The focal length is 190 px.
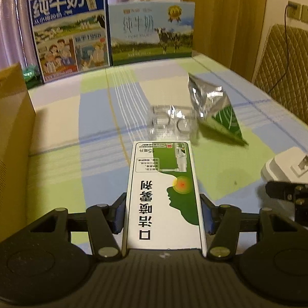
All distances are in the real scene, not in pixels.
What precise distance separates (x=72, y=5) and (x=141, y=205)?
1.758 ft

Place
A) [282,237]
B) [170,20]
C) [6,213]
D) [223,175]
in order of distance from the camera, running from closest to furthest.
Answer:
[282,237], [6,213], [223,175], [170,20]

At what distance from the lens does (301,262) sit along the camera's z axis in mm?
41

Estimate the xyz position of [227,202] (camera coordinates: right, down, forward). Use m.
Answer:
(0.090, 0.060, 0.218)

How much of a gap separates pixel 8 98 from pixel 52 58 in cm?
30.5

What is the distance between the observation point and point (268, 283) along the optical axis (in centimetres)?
3.8

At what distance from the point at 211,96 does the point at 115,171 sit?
0.703ft

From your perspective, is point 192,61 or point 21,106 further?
point 192,61

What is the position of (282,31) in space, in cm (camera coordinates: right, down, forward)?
(57.7, -56.1, 59.0)

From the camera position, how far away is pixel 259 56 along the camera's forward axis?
84.0 centimetres

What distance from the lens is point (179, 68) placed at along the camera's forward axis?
514 millimetres

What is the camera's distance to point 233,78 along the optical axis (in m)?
0.480

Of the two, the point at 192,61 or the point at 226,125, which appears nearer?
the point at 226,125

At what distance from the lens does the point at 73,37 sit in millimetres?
427

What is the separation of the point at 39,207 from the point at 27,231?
185 mm

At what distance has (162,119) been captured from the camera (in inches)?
12.25

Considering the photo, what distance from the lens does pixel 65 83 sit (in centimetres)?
47.6
